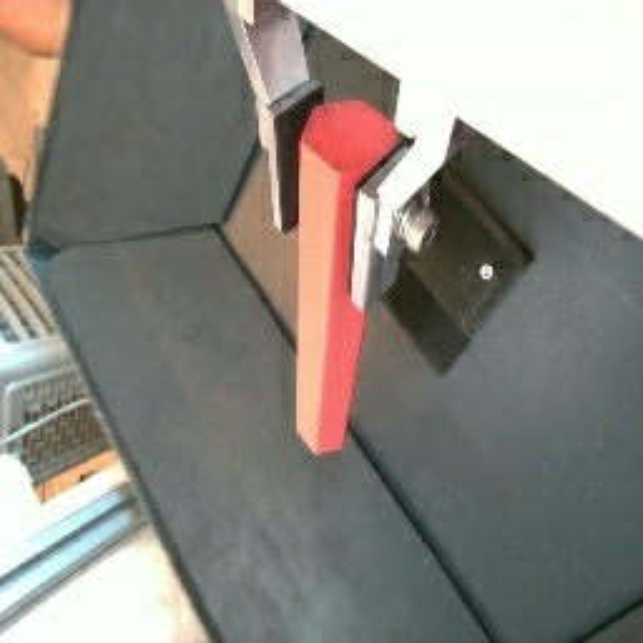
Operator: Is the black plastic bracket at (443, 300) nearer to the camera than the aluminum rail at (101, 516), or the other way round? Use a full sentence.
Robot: Of the aluminum rail at (101, 516) and the black plastic bracket at (443, 300), nearest the camera position is the black plastic bracket.
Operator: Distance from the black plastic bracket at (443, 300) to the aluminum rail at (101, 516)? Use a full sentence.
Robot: Measured point to point, the aluminum rail at (101, 516) and the black plastic bracket at (443, 300) are 408 millimeters apart.
